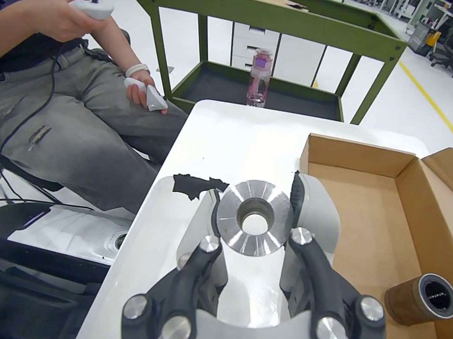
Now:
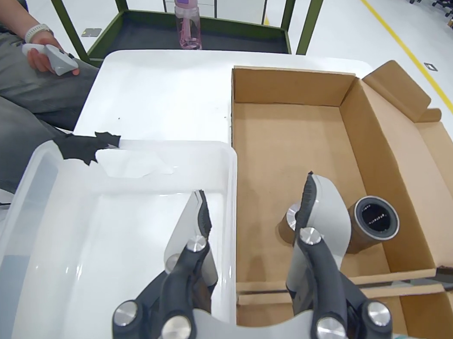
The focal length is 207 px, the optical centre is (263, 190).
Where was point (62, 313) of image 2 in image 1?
hidden
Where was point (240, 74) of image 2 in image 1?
[315, 140]
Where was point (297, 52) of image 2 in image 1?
[352, 121]
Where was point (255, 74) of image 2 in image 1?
[327, 142]
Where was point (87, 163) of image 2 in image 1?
[191, 198]
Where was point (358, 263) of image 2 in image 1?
[410, 336]
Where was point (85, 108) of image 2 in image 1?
[177, 144]
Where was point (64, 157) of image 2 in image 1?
[173, 190]
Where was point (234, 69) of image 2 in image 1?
[310, 136]
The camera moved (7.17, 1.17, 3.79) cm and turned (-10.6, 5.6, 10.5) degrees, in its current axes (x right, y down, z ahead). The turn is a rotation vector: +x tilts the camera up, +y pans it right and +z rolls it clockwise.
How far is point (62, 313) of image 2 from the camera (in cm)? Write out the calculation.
In image 1: hidden, so can't triangulate
Depth by eye ≈ 21.0 cm
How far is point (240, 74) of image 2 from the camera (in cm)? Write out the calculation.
In image 1: (315, 140)
Lens distortion: small
Corrected for the turn = (315, 140) rotated by (10.6, -5.6, -10.5) degrees = (283, 91)
Shift in x = 283 - 240 = 43 px
Pixels from centre = 283 - 263 = 20 px
Depth = (focal length · move right - pixels from centre · move ahead) / shift = (207 · 7.17 - 20 · 3.79) / 43 = (1484.19 - 75.8) / 43 = 1408.39 / 43 = 32.8 cm
